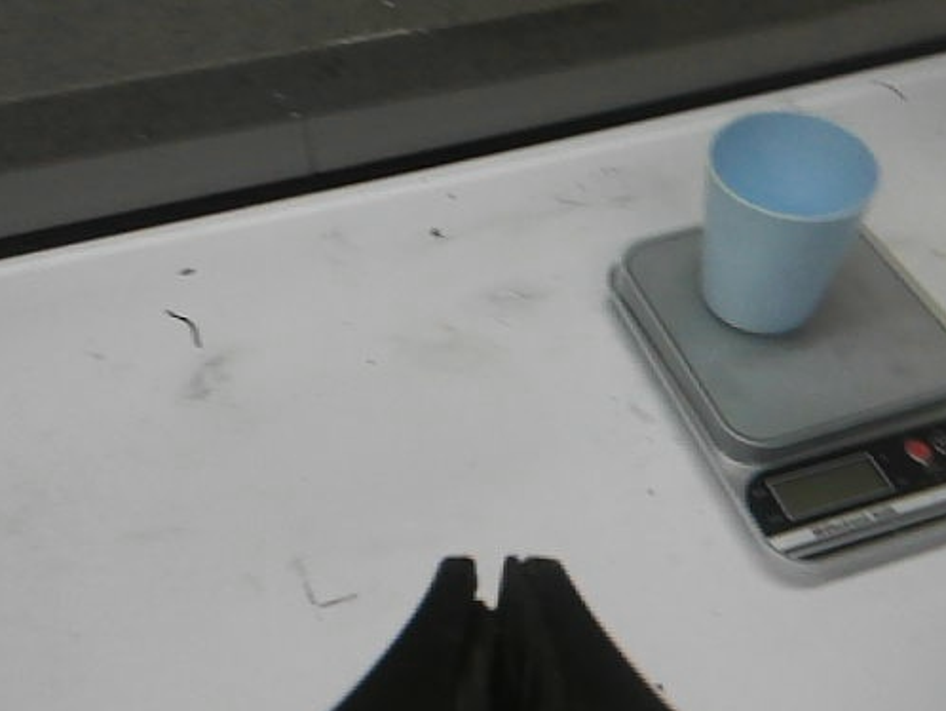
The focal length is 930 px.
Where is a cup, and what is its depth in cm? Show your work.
Location: (794, 179)
Endpoints: (782, 331), (797, 113)
Size in the image = sqrt((797 - 782)^2 + (331 - 113)^2) = 219 px
Real size ≈ 10.1 cm
Distance = focal length * real size / size in the image = 930 * 10.1 / 219 = 42.9 cm
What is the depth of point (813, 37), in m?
0.648
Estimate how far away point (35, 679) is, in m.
0.389
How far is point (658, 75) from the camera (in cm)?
62.4
